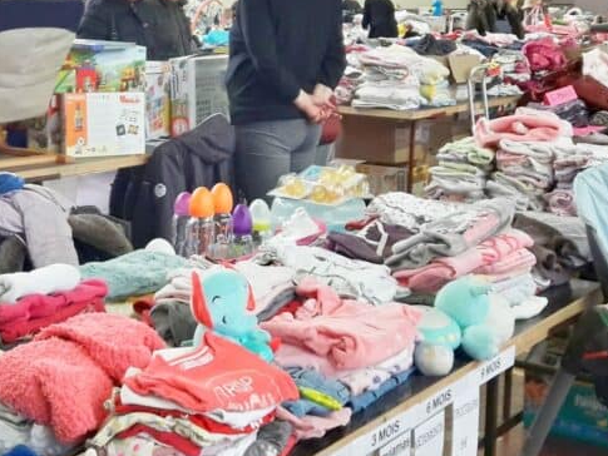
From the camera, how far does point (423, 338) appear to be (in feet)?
6.14

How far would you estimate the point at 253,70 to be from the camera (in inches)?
150

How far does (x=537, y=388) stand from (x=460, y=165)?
2.68ft

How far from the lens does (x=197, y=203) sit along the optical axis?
2406mm

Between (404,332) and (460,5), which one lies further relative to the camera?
(460,5)

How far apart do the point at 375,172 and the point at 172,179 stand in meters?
2.54

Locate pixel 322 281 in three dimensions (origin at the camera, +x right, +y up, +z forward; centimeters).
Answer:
(3, -10, 205)

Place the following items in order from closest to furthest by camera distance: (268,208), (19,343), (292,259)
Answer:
(19,343), (292,259), (268,208)

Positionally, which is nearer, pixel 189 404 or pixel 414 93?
pixel 189 404

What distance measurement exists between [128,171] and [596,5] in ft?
58.3

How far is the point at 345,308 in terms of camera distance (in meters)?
1.88

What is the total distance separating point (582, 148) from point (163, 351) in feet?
6.56

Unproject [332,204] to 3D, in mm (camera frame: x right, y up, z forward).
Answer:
(73, 60, 2899)

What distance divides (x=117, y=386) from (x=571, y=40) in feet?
21.3

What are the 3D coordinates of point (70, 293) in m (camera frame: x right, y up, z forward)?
(-0.38, -0.11, 1.84)

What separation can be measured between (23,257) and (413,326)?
3.10ft

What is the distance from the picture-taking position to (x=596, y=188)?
105 inches

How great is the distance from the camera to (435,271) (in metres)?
2.18

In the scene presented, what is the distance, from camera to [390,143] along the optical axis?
6.01m

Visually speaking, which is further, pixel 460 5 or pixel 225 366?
pixel 460 5

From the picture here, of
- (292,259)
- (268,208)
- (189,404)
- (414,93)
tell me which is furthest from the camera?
(414,93)

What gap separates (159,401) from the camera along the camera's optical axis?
1405 millimetres

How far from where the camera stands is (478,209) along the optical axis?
99.1 inches
